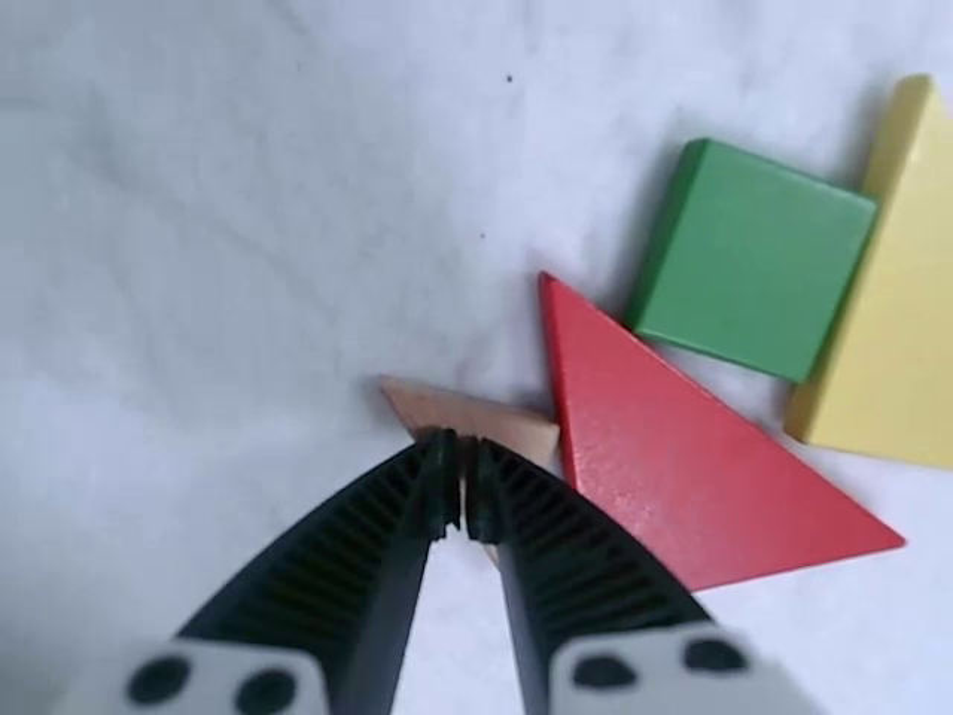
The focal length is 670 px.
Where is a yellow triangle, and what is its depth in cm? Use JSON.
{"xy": [894, 329], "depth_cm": 12.2}
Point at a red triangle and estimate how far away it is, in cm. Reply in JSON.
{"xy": [685, 464], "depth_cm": 12.8}
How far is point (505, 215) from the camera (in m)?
0.122
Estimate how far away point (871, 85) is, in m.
0.123
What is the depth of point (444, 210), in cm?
12.0
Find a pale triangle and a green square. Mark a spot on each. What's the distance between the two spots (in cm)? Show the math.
Pale triangle: at (477, 422), depth ≈ 12.5 cm
Green square: at (752, 261), depth ≈ 11.6 cm
Gap in the image plane ≈ 5.5 cm
Depth gap = 12.5 - 11.6 = 0.9 cm
Distance = sqrt(gap in the image plane^2 + depth gap^2) = sqrt(5.5^2 + 0.9^2) = 5.6 cm
